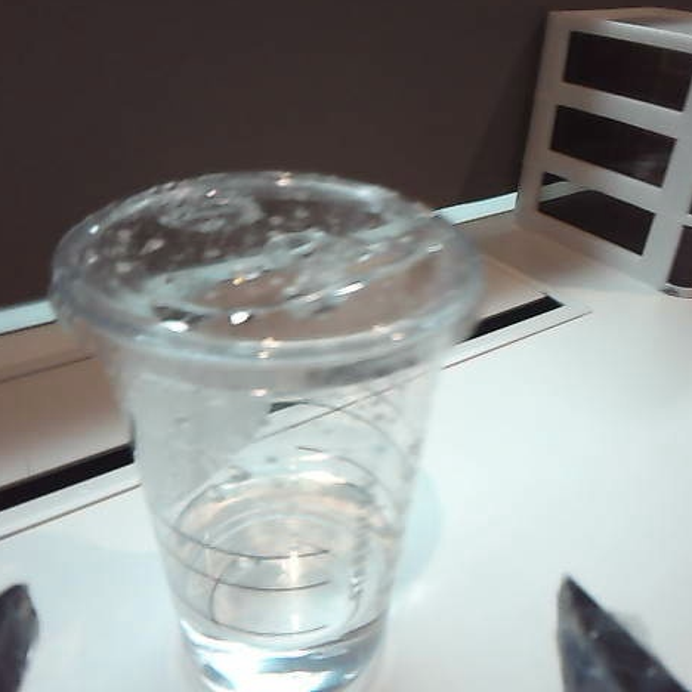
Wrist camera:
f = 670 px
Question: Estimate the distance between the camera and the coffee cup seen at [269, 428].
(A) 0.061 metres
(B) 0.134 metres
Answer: B

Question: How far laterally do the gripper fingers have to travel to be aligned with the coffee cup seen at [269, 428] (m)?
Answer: 0.009 metres left.

